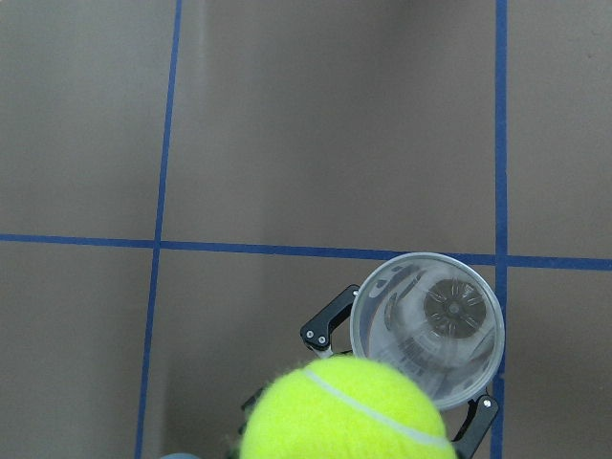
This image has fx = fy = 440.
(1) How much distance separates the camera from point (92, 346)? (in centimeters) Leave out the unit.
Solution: 58.4
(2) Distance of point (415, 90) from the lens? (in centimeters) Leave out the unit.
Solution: 45.3
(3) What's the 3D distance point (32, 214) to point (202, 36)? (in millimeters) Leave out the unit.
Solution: 366
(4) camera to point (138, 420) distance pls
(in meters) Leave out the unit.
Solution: 0.544
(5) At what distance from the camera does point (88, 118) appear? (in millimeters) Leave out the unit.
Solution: 630
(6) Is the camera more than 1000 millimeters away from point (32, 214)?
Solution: No.
